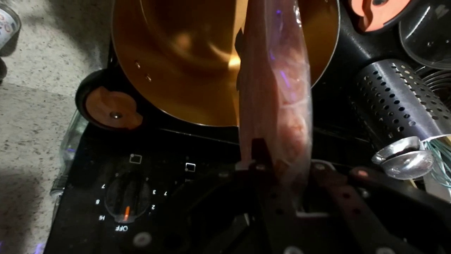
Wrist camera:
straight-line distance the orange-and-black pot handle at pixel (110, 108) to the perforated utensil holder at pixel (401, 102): 40.8 cm
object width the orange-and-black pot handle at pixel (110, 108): 5.4 cm
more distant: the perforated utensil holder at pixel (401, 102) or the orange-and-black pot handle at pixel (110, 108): the perforated utensil holder
